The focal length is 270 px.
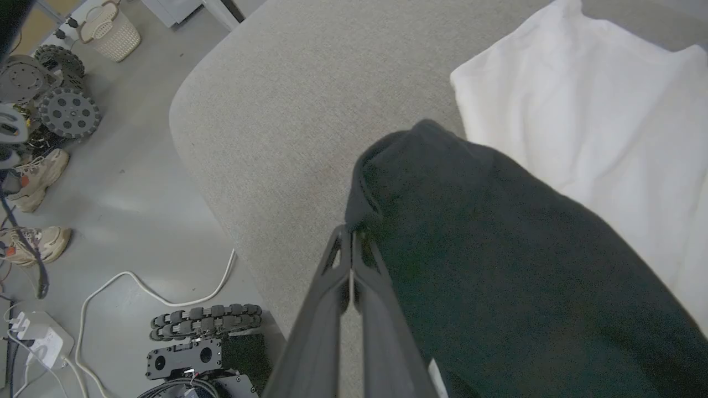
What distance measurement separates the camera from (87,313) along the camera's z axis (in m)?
0.723

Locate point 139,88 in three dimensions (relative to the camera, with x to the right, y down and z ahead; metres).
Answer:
(-0.811, -0.418, 1.011)

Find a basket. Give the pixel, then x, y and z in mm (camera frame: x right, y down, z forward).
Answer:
[108, 33], at (-933, -630, 991)

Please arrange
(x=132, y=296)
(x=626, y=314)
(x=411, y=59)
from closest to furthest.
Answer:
1. (x=626, y=314)
2. (x=411, y=59)
3. (x=132, y=296)

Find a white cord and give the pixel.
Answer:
(160,295)

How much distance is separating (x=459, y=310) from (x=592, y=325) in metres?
0.083

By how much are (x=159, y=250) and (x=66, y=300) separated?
0.360m

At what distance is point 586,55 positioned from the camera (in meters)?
0.229

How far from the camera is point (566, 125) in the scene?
20.7 centimetres

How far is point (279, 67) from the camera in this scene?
1.070ft

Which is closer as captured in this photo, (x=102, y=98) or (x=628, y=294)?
(x=628, y=294)

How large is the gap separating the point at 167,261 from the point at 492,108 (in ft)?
2.626

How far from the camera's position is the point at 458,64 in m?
0.253

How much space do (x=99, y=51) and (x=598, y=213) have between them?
1588 mm

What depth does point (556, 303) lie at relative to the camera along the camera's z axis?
17.3cm

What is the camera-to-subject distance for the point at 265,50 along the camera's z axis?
34.8 cm

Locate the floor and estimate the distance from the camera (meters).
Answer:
(138, 193), 0.818 meters

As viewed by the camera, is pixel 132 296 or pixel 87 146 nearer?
pixel 132 296

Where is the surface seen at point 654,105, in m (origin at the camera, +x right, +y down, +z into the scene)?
(0.235, -0.073, 0.199)

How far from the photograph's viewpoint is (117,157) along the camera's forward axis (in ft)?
2.973
